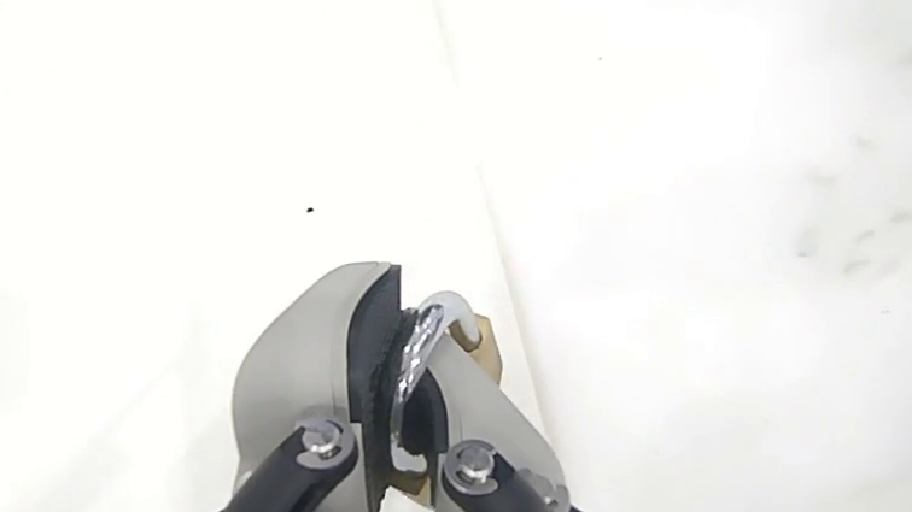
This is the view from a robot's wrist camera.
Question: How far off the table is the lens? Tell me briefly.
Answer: The camera is at 6.5 in.

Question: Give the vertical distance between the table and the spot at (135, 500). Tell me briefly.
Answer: Its height is 0.0 in.

